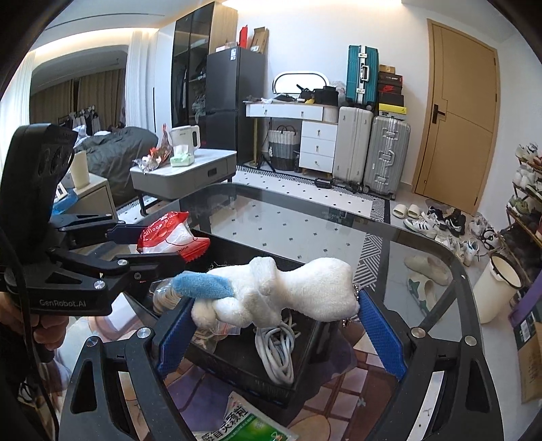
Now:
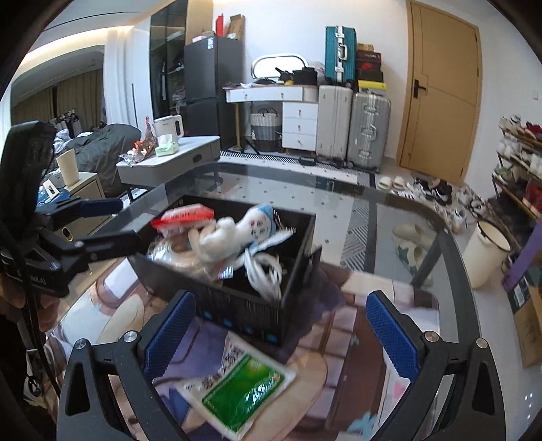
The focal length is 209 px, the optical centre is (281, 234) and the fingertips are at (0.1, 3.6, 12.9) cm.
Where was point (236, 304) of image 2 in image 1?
[243, 376]
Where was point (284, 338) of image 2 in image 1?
[290, 403]
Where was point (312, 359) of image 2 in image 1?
[316, 421]
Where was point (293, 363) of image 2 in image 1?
[297, 425]
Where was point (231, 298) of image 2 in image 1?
[239, 372]
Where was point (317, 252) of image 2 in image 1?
[331, 323]
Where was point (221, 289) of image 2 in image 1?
[228, 362]
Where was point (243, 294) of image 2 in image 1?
[251, 371]
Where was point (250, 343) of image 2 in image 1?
[254, 404]
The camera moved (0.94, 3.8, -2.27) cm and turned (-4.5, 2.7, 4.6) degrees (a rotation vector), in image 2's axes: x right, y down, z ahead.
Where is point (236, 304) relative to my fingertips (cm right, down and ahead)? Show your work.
Same point in image 1: (243, 376)
Lens distortion: too large to triangulate
Depth by eye ~ 14.4 cm
Right of the camera ~ -3.3 cm
Down from the camera ~ 5.1 cm
Offset = (right, down, depth) - fingertips = (-3.3, 5.1, 14.4) - (0.1, 3.6, 12.9) = (-3.4, 1.5, 1.5) cm
Between the fingers? maybe
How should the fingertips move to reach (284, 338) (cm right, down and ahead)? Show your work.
Same point in image 1: (290, 403)
Lens distortion: too large to triangulate
Depth by eye ~ 16.6 cm
Right of the camera ~ 0.3 cm
Down from the camera ~ 9.0 cm
Offset = (right, down, depth) - fingertips = (0.3, 9.0, 16.6) - (0.1, 3.6, 12.9) = (0.2, 5.4, 3.7) cm
Between the fingers? no
